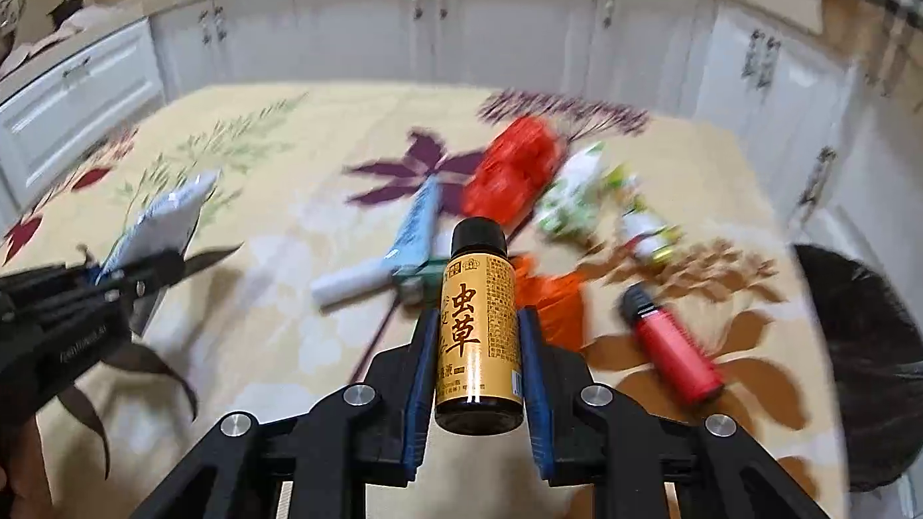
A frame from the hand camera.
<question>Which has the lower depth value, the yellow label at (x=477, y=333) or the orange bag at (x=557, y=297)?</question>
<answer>The yellow label.</answer>
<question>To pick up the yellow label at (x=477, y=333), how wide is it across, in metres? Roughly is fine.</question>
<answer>Roughly 0.02 m.</answer>
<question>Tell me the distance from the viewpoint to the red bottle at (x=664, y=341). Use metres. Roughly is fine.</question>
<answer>Roughly 0.17 m.</answer>
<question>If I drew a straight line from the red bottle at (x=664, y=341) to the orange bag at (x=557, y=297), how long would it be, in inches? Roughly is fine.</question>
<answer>Roughly 2 in.</answer>
